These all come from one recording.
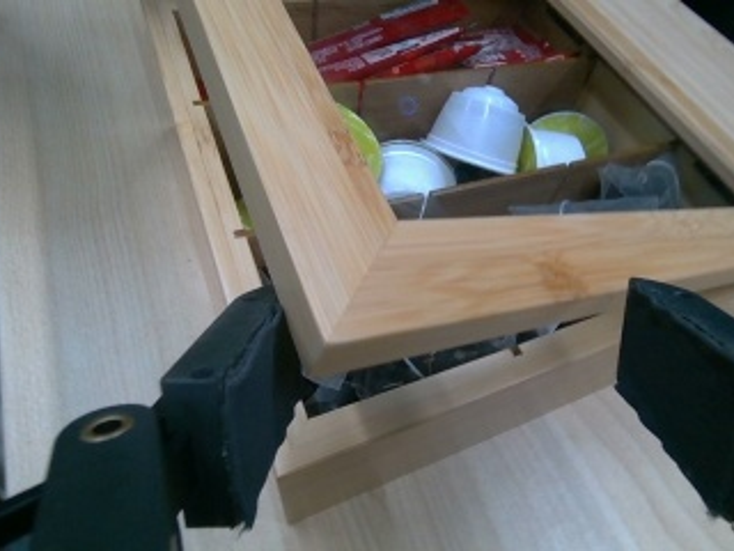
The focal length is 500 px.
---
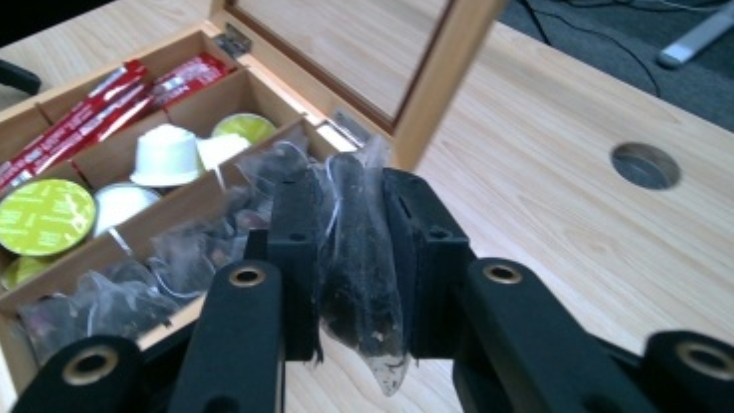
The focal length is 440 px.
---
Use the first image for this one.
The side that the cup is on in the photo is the right.
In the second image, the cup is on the left.
